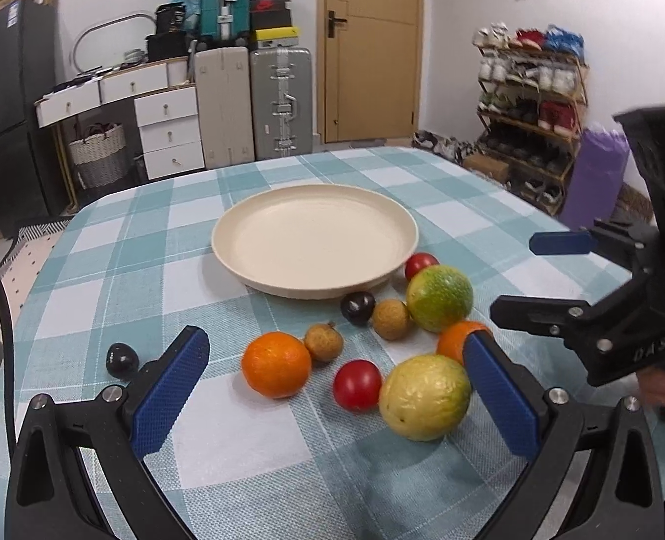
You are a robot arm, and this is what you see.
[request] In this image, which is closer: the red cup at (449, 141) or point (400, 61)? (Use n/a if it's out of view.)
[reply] n/a
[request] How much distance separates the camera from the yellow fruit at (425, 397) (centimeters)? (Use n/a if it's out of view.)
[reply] 15.1 centimeters
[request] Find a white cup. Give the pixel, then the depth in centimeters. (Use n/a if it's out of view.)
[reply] n/a
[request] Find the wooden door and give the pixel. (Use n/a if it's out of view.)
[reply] (373, 40)
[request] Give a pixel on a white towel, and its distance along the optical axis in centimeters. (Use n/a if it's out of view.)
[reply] n/a
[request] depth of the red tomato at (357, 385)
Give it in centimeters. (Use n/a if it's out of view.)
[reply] 18.4 centimeters
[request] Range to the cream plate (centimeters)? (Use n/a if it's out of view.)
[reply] 36.8 centimeters
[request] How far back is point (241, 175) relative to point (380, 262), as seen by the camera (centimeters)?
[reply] 23.2 centimeters
